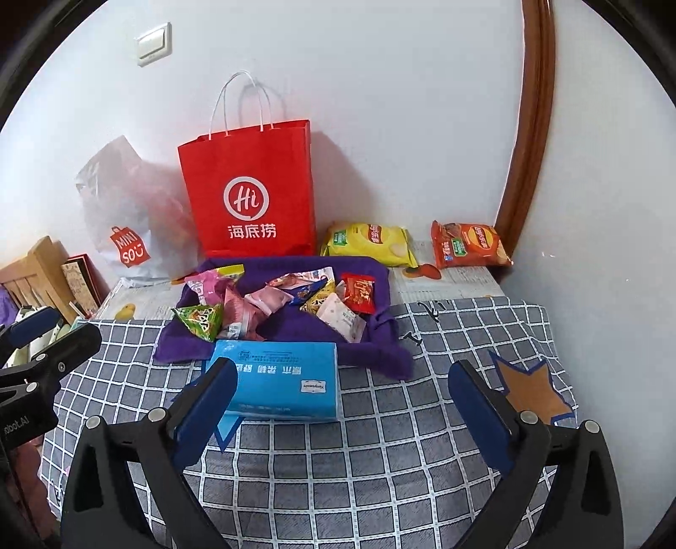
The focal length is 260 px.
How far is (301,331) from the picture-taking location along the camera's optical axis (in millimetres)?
381

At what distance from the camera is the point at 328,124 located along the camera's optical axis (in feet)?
1.389

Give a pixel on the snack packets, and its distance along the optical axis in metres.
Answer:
[270, 302], 0.393 metres

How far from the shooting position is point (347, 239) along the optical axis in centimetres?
50.3

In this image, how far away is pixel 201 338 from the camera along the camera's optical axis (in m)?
0.307

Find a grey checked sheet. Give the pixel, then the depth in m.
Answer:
[380,464], 0.238 m

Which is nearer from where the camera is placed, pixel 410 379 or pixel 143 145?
pixel 410 379

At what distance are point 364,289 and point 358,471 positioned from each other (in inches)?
10.29

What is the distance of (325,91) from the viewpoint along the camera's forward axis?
37.6 centimetres

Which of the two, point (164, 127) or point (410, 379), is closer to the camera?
point (410, 379)

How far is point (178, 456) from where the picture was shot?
53 mm

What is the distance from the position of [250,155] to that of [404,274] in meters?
0.353

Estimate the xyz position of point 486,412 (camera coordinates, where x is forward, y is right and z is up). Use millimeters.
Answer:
(71, 48, -42)

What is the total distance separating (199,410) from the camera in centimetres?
6.9

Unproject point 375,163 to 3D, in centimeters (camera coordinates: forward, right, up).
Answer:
(48.1, 6.4, 25.1)

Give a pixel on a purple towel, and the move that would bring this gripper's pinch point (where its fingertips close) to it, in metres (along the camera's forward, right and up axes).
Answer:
(270, 330), offset (0.252, -0.112, -0.028)

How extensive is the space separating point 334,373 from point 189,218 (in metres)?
0.438

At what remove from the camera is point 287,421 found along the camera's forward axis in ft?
0.910

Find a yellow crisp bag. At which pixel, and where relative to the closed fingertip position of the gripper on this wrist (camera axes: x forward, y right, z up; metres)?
[372,243], offset (0.377, 0.055, 0.124)

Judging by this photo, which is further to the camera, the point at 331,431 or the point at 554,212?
the point at 554,212

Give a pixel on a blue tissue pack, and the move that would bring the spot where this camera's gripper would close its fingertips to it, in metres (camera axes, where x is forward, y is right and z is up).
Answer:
[278,380], offset (0.131, -0.071, -0.062)

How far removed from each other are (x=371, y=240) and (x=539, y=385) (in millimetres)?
407

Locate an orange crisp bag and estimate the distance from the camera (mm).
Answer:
[467, 245], 518 mm
